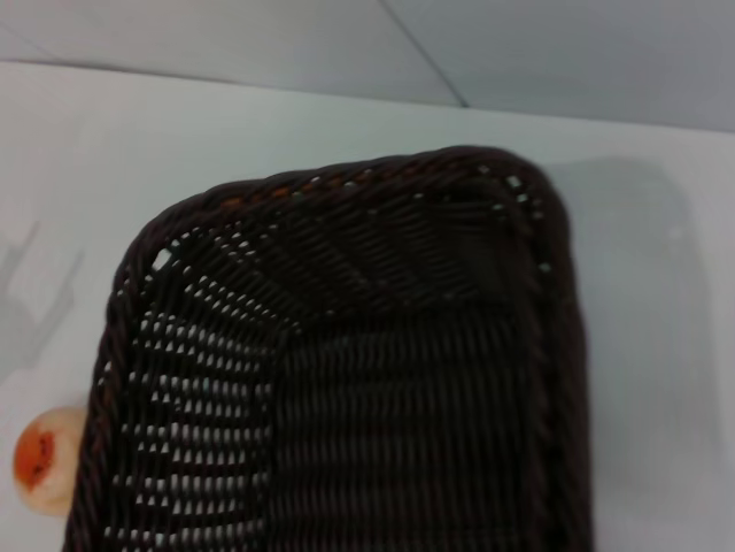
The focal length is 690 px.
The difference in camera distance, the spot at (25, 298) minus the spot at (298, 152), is 9.1 cm.
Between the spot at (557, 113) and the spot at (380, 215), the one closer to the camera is the spot at (380, 215).
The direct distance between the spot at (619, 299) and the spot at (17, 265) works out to 44.1 cm.
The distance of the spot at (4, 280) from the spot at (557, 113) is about 42.6 cm.
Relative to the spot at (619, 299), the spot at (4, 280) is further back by 23.0 cm.
